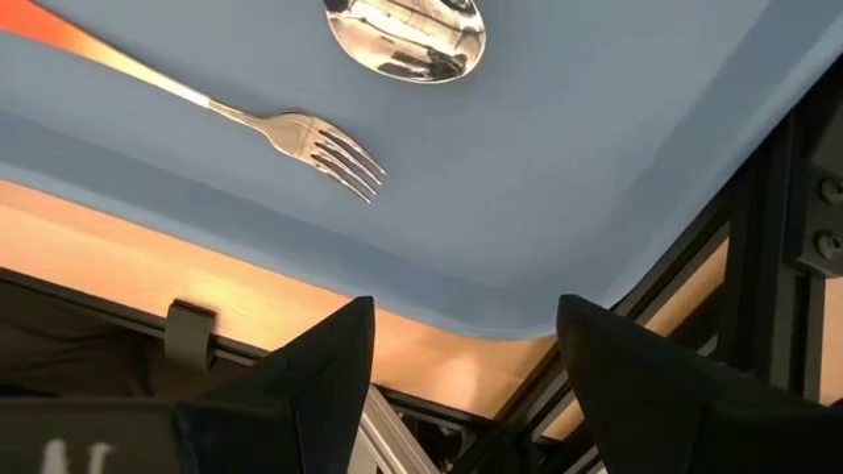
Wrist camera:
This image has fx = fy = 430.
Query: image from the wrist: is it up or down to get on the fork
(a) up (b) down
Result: a
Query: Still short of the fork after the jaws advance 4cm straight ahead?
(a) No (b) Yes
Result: b
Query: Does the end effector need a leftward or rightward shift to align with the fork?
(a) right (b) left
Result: b
